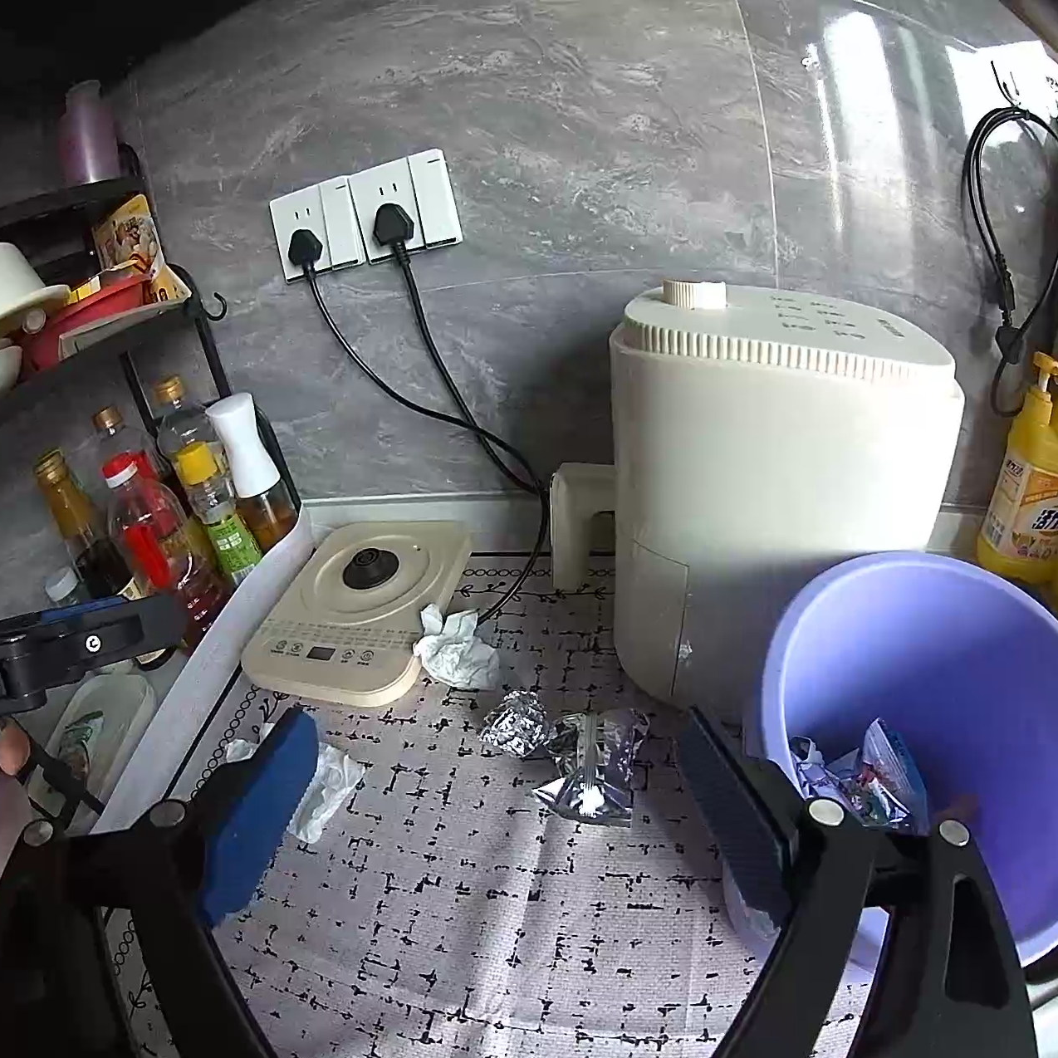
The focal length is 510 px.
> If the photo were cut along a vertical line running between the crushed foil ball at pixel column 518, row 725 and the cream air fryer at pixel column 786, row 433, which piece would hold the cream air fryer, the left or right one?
right
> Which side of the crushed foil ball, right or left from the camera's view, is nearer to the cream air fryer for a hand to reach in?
right
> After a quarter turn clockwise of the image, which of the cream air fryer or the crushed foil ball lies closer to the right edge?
the cream air fryer
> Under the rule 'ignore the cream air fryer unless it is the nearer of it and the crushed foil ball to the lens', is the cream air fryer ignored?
no
